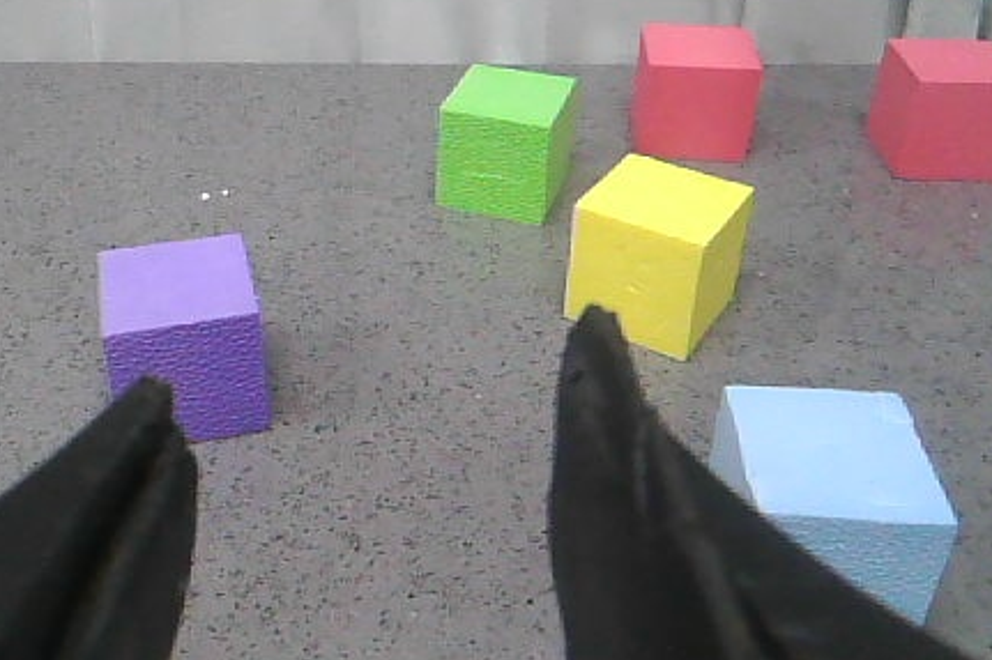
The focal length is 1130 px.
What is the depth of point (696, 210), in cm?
49.5
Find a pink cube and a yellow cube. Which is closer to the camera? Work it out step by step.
Pink cube: at (951, 100), depth ≈ 61.3 cm
Yellow cube: at (659, 231), depth ≈ 48.1 cm
Depths: 48.1 < 61.3
Answer: yellow cube
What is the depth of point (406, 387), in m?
0.49
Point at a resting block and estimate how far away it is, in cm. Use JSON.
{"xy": [834, 465], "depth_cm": 36.6}
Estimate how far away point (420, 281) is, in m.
0.56
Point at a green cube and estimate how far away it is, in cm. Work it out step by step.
Position in the image: (507, 134)
Edges: (493, 215), (515, 69)
Size in the image = sqrt((515 - 493)^2 + (215 - 69)^2) = 148 px
True size ≈ 8.1 cm
Depth = focal length * true size / size in the image = 1130 * 8.1 / 148 = 61.8 cm
